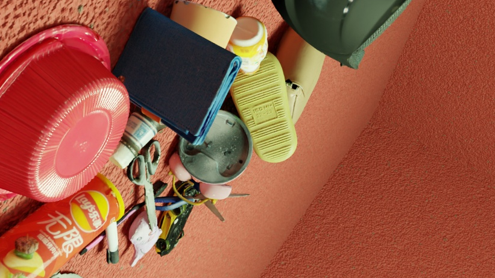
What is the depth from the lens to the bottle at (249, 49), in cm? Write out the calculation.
Edge pixels: (247, 16), (247, 74)
Actual size across the line of sight ~ 8.8 cm
Size in pixels = 74 - 16 = 58 px
Focal length ~ 550 px
Depth = focal length * actual size / size in pixels = 550 * 8.8 / 58 = 83.4 cm
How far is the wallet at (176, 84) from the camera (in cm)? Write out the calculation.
Edge pixels: (123, 48), (223, 103)
Actual size across the line of sight ~ 12.2 cm
Size in pixels = sqrt((223 - 123)**2 + (103 - 48)**2) = 114 px
Depth = focal length * actual size / size in pixels = 550 * 12.2 / 114 = 58.9 cm
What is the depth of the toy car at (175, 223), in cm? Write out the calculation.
Edge pixels: (190, 180), (161, 256)
Actual size across the line of sight ~ 14.9 cm
Size in pixels = sqrt((190 - 161)**2 + (256 - 180)**2) = 81 px
Depth = focal length * actual size / size in pixels = 550 * 14.9 / 81 = 101.2 cm
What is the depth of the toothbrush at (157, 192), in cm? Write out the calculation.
Edge pixels: (83, 254), (163, 182)
Actual size across the line of sight ~ 16.5 cm
Size in pixels = sqrt((163 - 83)**2 + (254 - 182)**2) = 108 px
Depth = focal length * actual size / size in pixels = 550 * 16.5 / 108 = 84.0 cm
